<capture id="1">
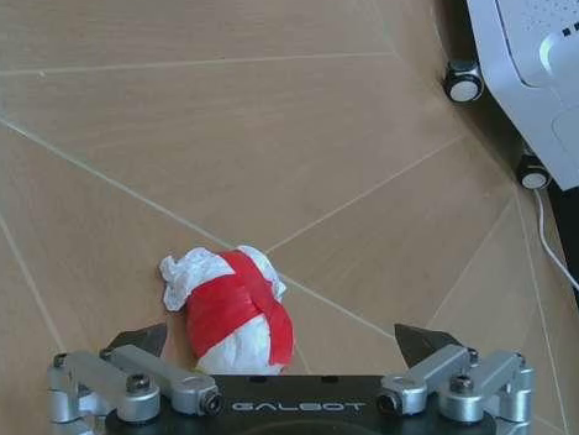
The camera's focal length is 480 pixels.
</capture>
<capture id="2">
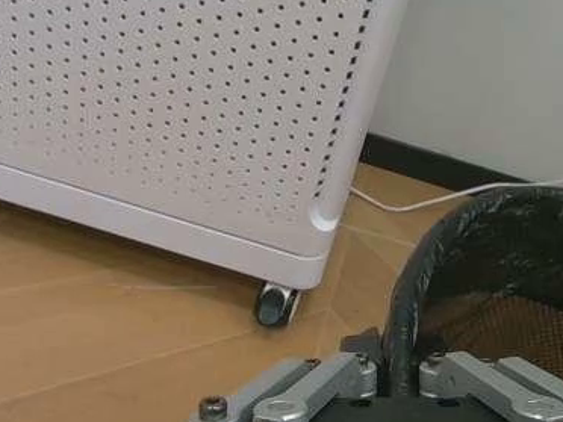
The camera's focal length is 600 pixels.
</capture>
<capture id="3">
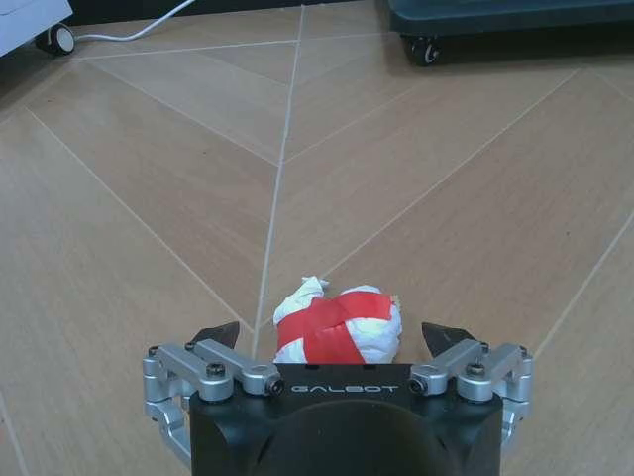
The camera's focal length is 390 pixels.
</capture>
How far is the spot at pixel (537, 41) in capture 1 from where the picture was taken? 68.1 cm.
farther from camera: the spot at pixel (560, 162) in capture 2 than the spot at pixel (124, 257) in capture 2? Yes.
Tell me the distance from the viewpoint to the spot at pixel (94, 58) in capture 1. 27.4 cm.
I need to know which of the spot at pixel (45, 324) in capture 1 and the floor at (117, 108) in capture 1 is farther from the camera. The floor at (117, 108) in capture 1.
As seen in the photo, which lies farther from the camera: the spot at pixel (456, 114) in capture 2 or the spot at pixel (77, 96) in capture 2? The spot at pixel (456, 114) in capture 2.
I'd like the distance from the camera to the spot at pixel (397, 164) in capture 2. 105.1 cm.
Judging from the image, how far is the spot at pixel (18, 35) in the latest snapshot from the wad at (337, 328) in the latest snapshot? 70.3 cm.
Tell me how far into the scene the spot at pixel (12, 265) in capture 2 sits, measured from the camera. 67.6 cm.
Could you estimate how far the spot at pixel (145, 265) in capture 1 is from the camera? 25.5 cm.
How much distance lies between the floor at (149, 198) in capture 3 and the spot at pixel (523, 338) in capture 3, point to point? 33.9 cm.
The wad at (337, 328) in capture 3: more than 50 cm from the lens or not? No.
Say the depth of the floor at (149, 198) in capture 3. 38.1 cm.
